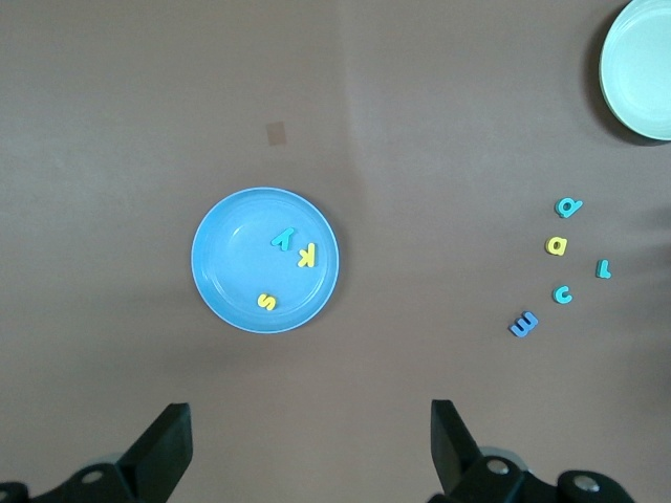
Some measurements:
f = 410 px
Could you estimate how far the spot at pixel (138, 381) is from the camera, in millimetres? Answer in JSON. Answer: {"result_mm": 587}
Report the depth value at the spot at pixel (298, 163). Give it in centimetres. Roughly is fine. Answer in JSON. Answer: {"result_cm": 55}
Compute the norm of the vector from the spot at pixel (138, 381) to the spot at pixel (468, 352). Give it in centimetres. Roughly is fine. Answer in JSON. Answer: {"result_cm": 48}
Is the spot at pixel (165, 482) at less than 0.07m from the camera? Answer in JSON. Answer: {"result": false}
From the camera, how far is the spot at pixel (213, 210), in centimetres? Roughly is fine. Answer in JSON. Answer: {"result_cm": 54}
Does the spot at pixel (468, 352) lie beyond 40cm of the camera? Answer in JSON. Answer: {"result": true}
